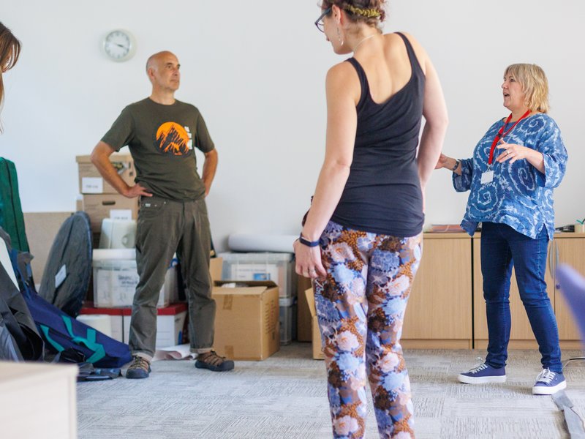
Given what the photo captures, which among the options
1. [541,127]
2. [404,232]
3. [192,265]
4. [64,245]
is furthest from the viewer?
[64,245]

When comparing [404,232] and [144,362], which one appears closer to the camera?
[404,232]

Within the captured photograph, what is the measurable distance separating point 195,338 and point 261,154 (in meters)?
1.63

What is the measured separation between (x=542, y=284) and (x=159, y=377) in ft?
6.10

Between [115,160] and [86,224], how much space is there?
1.45 ft

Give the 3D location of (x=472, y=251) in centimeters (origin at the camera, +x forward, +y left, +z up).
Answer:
(424, -104, -18)

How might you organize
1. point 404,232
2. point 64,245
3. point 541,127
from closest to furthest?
1. point 404,232
2. point 541,127
3. point 64,245

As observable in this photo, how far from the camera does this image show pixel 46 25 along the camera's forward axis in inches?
205

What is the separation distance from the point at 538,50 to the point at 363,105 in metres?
3.30

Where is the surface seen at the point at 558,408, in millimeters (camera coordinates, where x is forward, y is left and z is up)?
(2822, -1027, -731)

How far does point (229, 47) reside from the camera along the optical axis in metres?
5.00

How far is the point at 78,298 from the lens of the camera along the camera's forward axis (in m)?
4.37

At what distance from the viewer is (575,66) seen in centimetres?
455

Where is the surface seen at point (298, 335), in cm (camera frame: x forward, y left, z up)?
(465, -4, -74)

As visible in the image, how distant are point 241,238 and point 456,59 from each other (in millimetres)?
1811

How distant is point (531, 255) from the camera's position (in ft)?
10.0

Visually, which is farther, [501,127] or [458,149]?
[458,149]

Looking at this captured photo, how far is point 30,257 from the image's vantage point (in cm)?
353

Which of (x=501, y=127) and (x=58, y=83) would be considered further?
(x=58, y=83)

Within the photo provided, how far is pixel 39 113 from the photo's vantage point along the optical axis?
5.22 metres

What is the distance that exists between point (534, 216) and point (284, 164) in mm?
2204

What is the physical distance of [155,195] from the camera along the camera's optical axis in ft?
12.1

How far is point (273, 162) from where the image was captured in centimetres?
497
